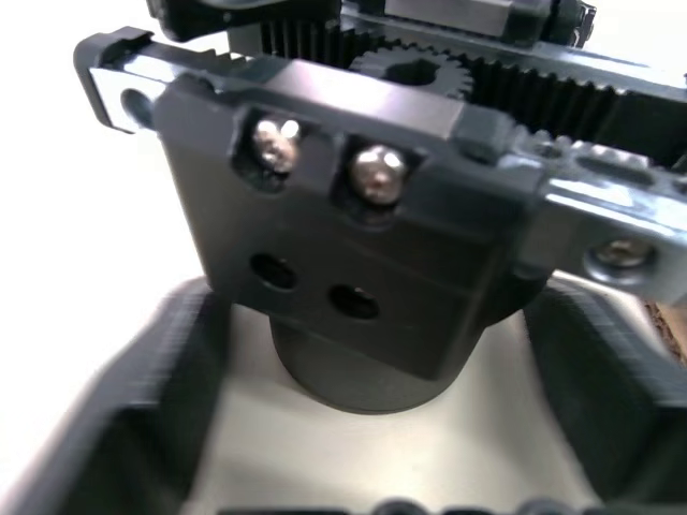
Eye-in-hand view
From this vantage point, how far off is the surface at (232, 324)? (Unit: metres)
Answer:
0.094 metres
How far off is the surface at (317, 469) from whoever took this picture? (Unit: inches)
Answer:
3.0 inches
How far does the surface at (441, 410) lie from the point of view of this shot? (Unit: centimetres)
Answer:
8.5 centimetres
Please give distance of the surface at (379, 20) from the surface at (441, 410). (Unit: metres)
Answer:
0.073 metres
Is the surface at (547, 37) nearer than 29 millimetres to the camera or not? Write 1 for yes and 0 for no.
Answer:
0
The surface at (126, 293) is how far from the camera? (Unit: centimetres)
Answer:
9.6 centimetres
